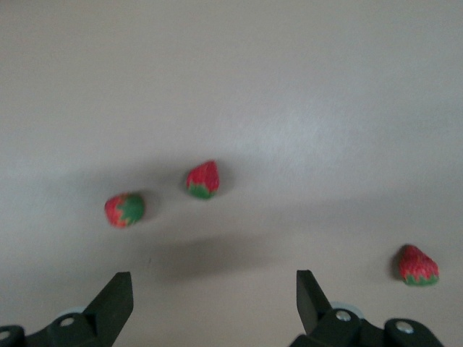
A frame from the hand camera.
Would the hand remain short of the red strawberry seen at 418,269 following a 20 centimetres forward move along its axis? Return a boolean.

false

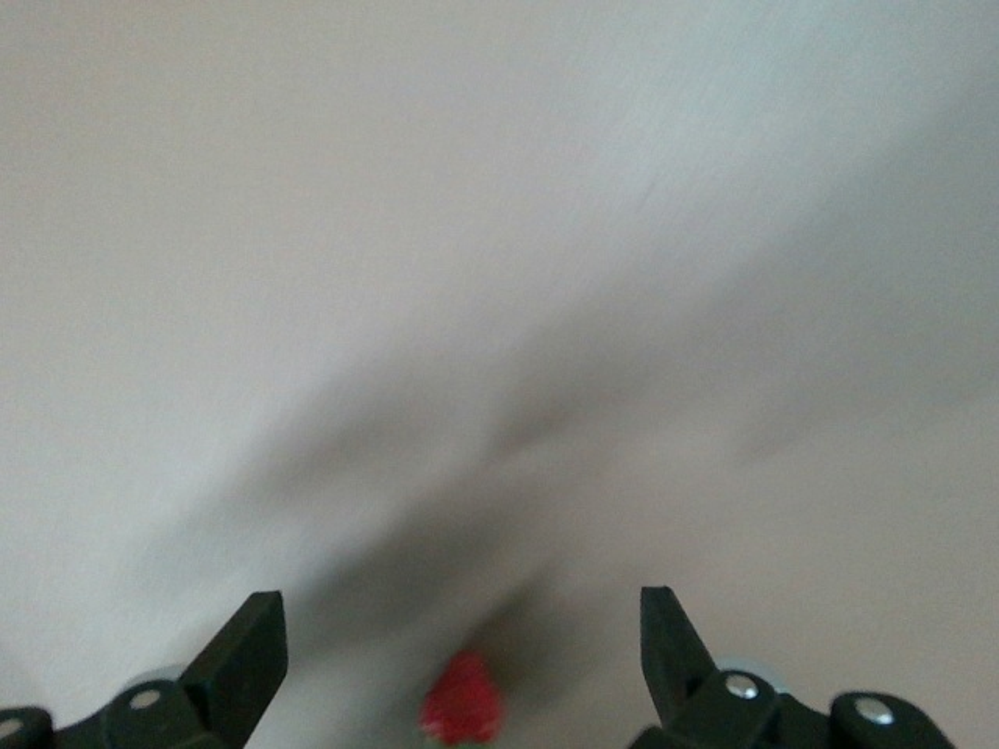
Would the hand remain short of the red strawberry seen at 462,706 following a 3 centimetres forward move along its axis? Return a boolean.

true

